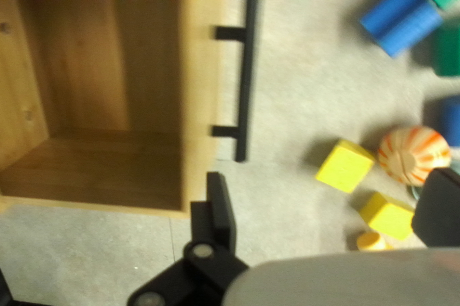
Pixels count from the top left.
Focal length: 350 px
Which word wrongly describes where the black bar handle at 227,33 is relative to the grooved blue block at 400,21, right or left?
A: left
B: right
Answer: B
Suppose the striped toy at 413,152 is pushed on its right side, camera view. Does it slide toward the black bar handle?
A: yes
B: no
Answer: A
